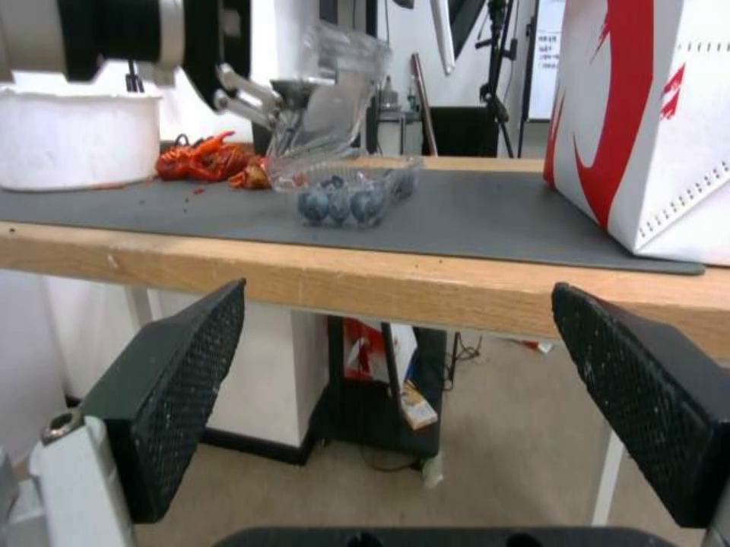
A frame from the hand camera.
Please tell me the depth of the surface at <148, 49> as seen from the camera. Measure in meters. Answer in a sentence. Seen from the camera, the surface at <148, 49> lies at a depth of 0.218 meters.
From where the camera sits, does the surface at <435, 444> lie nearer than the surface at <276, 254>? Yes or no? no
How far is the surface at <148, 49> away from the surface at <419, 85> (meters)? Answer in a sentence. The distance of the surface at <148, 49> from the surface at <419, 85> is about 2.570 meters.
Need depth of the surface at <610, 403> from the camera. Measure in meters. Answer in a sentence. In camera coordinates, the surface at <610, 403> has a depth of 0.092 meters.
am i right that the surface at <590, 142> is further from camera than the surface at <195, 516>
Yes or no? no
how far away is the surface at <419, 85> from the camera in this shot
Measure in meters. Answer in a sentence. From where the picture was taken, the surface at <419, 85> is about 2.565 meters away.
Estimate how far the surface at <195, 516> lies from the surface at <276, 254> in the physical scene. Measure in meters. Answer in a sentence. The real-world distance between the surface at <276, 254> and the surface at <195, 516> is approximately 1.048 meters.
